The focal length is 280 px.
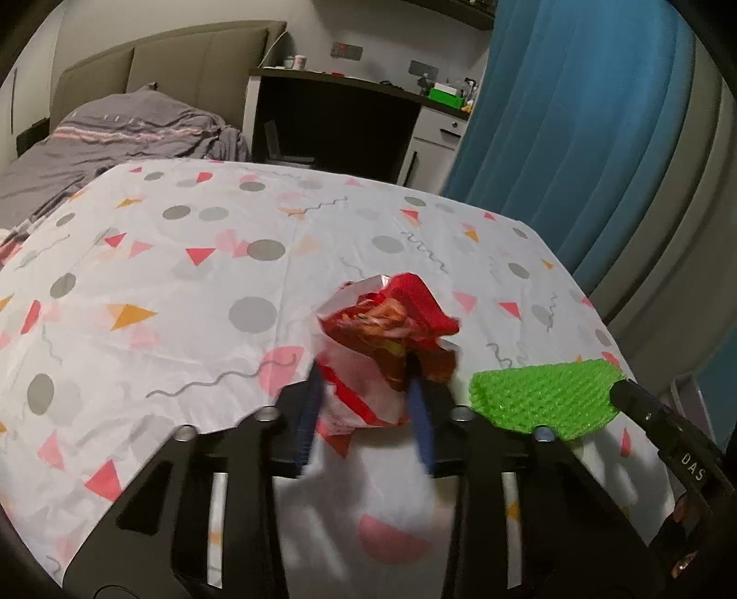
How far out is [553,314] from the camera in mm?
258

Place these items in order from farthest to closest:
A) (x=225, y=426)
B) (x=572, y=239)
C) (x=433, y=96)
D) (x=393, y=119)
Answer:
(x=433, y=96), (x=393, y=119), (x=572, y=239), (x=225, y=426)

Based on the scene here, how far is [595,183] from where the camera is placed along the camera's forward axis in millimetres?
397

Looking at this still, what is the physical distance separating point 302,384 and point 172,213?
242 millimetres

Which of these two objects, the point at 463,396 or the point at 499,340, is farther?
the point at 499,340

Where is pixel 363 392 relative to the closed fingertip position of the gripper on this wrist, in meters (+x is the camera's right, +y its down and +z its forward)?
(-0.001, 0.004, -0.024)

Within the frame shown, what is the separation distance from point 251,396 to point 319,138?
4.347ft

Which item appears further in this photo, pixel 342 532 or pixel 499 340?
pixel 499 340

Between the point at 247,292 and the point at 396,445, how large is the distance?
13.4 centimetres

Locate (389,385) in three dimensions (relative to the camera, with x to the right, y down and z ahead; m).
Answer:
(0.009, 0.036, 0.106)

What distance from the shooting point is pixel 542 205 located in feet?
1.88

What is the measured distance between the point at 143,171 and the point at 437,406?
1.476 feet

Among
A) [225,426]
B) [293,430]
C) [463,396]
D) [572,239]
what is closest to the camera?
[293,430]

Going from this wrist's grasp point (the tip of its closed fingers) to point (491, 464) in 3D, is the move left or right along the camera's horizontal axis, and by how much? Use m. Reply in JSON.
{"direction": "right", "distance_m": 0.031}

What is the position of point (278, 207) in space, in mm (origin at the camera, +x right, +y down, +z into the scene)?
(-90, -90, 271)

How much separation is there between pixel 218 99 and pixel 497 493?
1494mm

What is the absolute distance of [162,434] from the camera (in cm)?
9.7

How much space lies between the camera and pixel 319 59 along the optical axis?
1.11m

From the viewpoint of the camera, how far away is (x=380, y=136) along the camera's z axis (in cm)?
107.7

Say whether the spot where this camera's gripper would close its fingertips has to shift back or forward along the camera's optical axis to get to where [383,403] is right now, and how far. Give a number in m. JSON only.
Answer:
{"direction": "back", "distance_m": 0.022}

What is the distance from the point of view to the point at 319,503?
0.10 meters

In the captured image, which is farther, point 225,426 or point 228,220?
point 228,220

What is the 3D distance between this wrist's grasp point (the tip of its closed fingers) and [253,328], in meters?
0.07

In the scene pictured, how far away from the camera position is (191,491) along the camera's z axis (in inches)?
1.82

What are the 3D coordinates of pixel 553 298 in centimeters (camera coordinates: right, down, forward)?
(22.4, 0.6, 28.2)

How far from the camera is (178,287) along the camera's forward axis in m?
0.16

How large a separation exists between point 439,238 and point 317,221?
0.14m
